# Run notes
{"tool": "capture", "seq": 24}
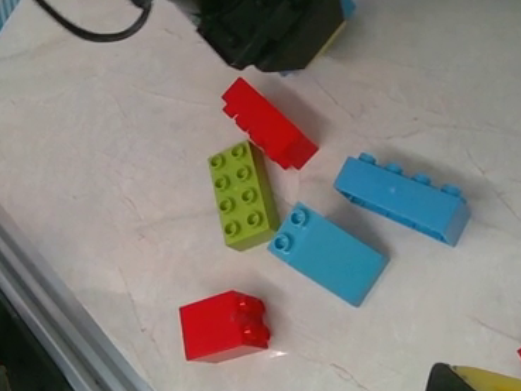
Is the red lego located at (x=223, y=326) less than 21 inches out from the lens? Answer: Yes
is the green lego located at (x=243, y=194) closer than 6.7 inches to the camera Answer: No
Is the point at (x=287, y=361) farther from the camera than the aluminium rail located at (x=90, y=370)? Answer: No
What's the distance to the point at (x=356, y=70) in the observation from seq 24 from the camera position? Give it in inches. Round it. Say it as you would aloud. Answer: Fourteen inches
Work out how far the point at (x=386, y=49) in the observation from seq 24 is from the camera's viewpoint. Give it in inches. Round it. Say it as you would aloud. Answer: Fourteen inches
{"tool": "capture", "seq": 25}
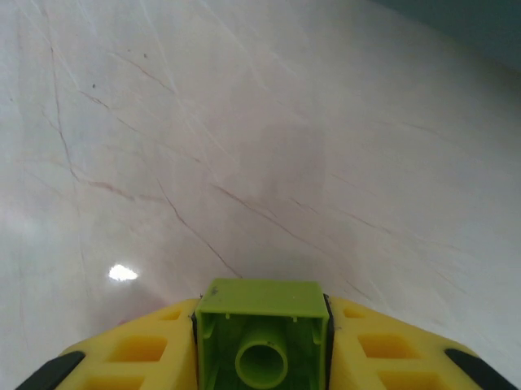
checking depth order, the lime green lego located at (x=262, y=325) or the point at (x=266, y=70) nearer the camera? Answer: The lime green lego located at (x=262, y=325)
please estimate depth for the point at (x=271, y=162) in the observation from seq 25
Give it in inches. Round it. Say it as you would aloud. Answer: Four inches
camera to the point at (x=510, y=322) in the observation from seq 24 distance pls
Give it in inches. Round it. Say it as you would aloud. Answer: Eleven inches
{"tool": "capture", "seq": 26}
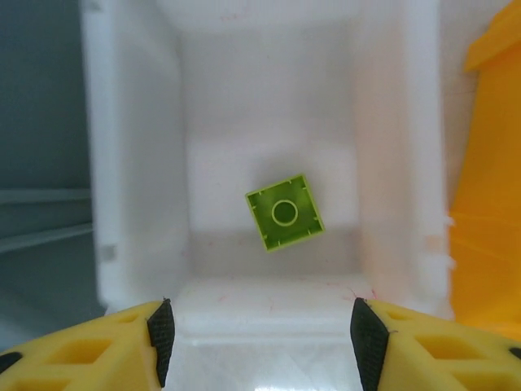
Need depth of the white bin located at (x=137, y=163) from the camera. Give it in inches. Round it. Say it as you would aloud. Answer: Five inches
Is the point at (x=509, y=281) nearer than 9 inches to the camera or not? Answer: Yes
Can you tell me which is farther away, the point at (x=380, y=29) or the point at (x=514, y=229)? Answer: The point at (x=380, y=29)
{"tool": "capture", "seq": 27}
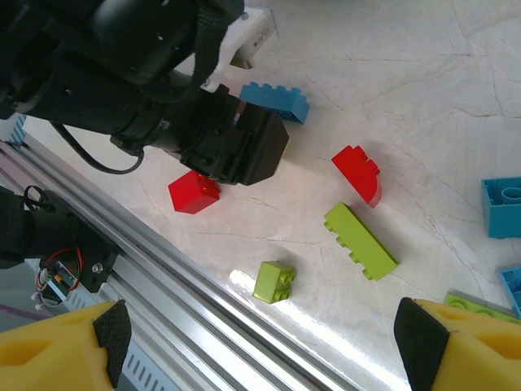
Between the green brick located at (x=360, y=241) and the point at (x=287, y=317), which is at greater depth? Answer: The point at (x=287, y=317)
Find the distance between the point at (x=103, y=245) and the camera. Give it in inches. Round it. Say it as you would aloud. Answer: Sixteen inches
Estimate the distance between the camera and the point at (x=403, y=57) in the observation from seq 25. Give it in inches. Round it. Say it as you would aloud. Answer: Four inches
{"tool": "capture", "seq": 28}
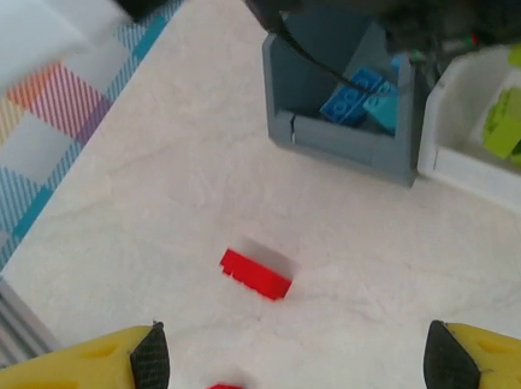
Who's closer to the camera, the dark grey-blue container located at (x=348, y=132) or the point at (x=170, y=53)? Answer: The dark grey-blue container located at (x=348, y=132)
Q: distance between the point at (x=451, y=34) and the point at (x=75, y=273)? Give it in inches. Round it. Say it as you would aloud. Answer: Twenty-one inches
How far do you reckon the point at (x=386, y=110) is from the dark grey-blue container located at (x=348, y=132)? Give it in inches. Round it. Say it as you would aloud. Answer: Two inches
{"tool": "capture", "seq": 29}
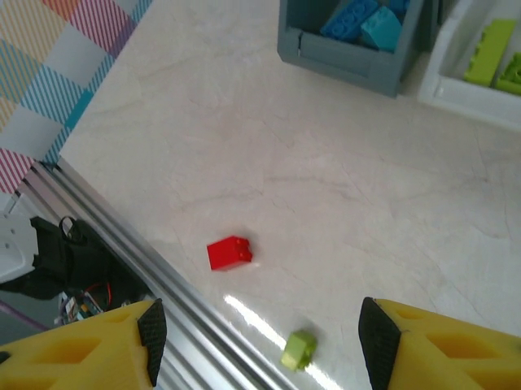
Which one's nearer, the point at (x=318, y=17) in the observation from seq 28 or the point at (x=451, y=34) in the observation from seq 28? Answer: The point at (x=451, y=34) in the observation from seq 28
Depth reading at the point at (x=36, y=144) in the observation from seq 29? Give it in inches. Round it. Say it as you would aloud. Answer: Twenty-five inches
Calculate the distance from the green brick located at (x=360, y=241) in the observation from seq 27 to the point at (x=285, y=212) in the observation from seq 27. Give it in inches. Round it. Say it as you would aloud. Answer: Three inches
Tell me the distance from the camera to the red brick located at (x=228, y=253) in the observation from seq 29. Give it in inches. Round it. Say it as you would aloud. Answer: Fourteen inches
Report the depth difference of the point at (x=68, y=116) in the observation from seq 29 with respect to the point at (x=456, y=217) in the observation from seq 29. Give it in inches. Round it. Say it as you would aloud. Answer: Fourteen inches
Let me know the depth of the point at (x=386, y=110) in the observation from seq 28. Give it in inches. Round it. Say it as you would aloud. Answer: Seventeen inches
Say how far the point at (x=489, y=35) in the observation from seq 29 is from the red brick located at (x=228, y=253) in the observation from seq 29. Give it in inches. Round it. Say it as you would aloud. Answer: Thirteen inches
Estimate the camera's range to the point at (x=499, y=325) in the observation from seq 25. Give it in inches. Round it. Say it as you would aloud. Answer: Four inches
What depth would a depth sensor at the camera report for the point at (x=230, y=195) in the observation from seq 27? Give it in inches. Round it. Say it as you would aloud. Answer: Fourteen inches
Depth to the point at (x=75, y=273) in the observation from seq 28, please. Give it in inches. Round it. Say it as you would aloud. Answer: Twenty-four inches
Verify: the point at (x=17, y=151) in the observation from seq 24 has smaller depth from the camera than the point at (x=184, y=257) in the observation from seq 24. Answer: No
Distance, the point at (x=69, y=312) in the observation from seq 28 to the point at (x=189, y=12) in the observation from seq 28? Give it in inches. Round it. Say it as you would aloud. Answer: Nineteen inches
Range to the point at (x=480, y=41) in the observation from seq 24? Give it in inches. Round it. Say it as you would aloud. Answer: Thirteen inches
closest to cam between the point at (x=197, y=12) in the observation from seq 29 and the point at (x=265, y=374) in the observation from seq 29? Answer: The point at (x=265, y=374) in the observation from seq 29
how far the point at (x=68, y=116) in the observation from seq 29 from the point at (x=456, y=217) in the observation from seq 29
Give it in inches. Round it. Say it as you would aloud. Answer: Twenty-eight inches
